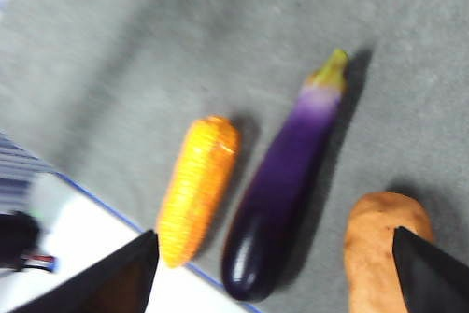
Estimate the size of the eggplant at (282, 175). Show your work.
Actual size ≈ 18.3 cm
Edge pixels: (239, 300), (320, 68)
Size in pixels = sqrt((320 - 239)^2 + (300 - 68)^2) = 246 px
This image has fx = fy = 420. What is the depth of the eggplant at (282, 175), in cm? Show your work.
Depth = focal length * actual size / size in pixels = 420 * 18.3 / 246 = 31.2 cm
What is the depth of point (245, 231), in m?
0.31
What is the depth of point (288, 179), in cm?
30.8
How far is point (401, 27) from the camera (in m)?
0.32
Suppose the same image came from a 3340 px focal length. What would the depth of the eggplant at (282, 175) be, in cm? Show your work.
Depth = focal length * actual size / size in pixels = 3340 * 18.3 / 246 = 248.5 cm
